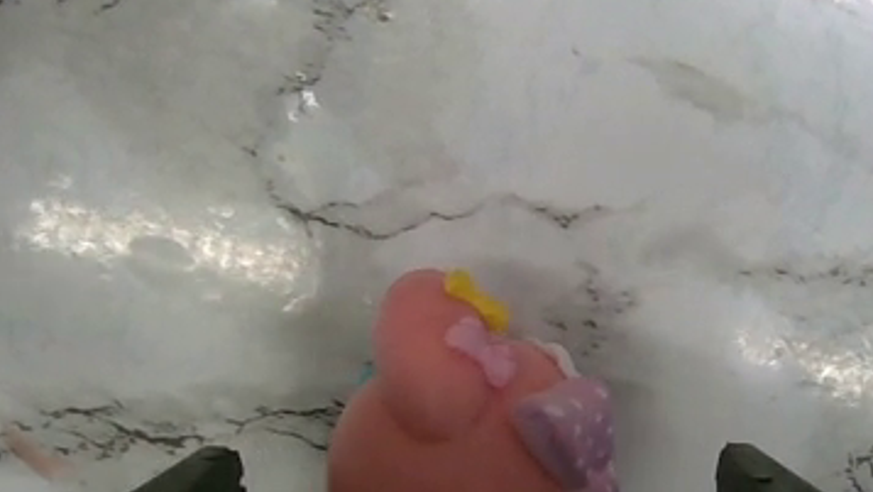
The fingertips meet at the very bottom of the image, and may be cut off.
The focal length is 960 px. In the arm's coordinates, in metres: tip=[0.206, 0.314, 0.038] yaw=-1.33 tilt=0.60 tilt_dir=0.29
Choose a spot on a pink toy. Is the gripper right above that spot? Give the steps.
Pink toy: pixel (473, 485)
Going straight down, the gripper lands at: (476, 472)
Gap right in the picture ≈ 0.001 m
Gap up in the picture ≈ 0.010 m
Picture right, in the arm's axes = (cos(yaw), sin(yaw)) = (cos(-1.33), sin(-1.33)) = (0.238, -0.971)
Picture up, in the arm's axes = (-sin(yaw), cos(yaw)) = (0.971, 0.238)
Move = gap right · picture right + gap up · picture up = 0.001 · (0.238, -0.971) + 0.010 · (0.971, 0.238) = (0.010, 0.001) m
Goal = tip + move = (0.206, 0.314) + (0.010, 0.001) = (0.216, 0.315) m
Distance to move = √(0.010² + 0.001²) = 0.010 m
Lined up (within 0.02 m)? 0.010 < 0.02, so yes
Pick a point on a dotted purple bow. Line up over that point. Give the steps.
Dotted purple bow: pixel (566, 424)
Going straight down, the gripper lands at: (476, 472)
Gap right in the picture ≈ 0.013 m
Gap up in the picture ≈ 0.018 m
Picture right, in the arm's axes = (cos(yaw), sin(yaw)) = (cos(-1.33), sin(-1.33)) = (0.238, -0.971)
Picture up, in the arm's axes = (-sin(yaw), cos(yaw)) = (0.971, 0.238)
Move = gap right · picture right + gap up · picture up = 0.013 · (0.238, -0.971) + 0.018 · (0.971, 0.238) = (0.021, -0.008) m
Goal = tip + move = (0.206, 0.314) + (0.021, -0.008) = (0.227, 0.306) m
Distance to move = √(0.021² + (-0.008)²) = 0.022 m
Lined up before moving (within 0.02 m)? 0.022 ≥ 0.02, so no
